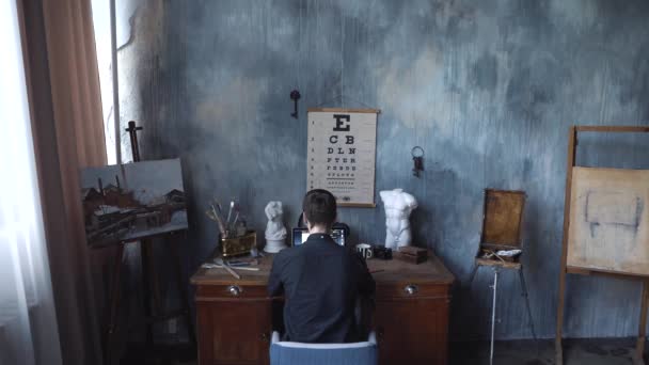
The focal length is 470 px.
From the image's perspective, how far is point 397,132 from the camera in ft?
9.45

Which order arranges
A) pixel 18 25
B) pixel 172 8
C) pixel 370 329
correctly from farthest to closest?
pixel 172 8, pixel 370 329, pixel 18 25

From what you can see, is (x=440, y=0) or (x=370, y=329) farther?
(x=440, y=0)

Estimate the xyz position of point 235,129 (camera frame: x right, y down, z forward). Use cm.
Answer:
(-53, -32, 282)

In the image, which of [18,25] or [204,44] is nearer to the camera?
[18,25]

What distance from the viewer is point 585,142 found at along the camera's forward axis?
2.96 meters

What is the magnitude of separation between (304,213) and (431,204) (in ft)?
4.13

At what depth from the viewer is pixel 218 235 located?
2.89 meters

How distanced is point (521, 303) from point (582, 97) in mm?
1371

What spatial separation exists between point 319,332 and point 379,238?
1225mm

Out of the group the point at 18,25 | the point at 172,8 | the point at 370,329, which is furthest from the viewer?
the point at 172,8

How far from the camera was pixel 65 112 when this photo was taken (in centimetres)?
224

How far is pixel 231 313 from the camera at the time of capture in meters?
2.35

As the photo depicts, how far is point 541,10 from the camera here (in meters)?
2.84

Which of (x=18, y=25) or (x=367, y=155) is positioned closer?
(x=18, y=25)

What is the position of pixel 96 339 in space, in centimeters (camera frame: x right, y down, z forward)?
(-115, 80, 237)

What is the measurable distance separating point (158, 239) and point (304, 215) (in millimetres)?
1328

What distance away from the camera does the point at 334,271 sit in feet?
5.88

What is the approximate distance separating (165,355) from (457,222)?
1.98 meters

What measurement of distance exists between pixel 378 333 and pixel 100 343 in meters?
1.46

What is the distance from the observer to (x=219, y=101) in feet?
9.14

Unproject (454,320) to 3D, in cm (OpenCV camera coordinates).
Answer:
(85, 90, 307)

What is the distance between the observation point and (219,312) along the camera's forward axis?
92.4 inches
